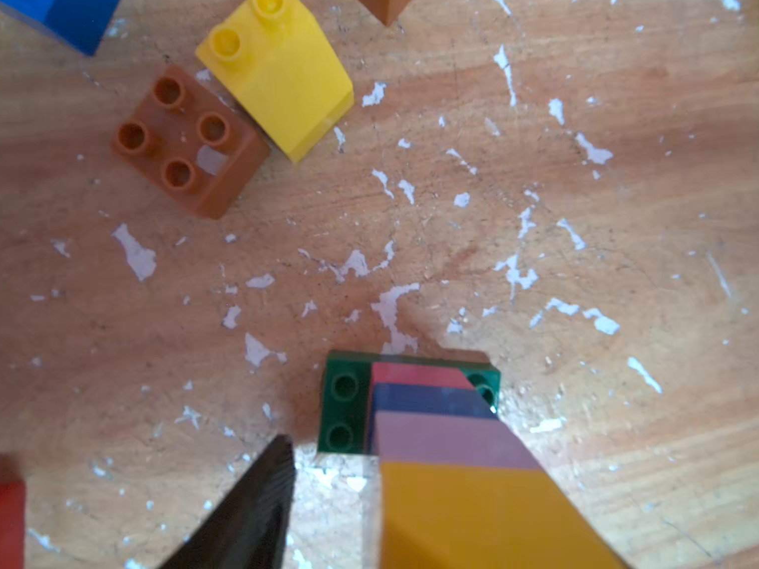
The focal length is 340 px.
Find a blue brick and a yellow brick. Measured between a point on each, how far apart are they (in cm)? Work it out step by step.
Blue brick: at (64, 2), depth ~ 10.1 cm
Yellow brick: at (267, 52), depth ~ 9.7 cm
Gap across the image ~ 6.5 cm
Depth gap = 10.1 - 9.7 = 0.4 cm
Straight-line distance = sqrt(gap across the image**2 + depth gap**2) = sqrt(6.5**2 + 0.4**2) = 6.5 cm
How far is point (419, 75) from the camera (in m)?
0.126
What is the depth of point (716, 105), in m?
0.139
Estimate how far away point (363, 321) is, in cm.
12.5
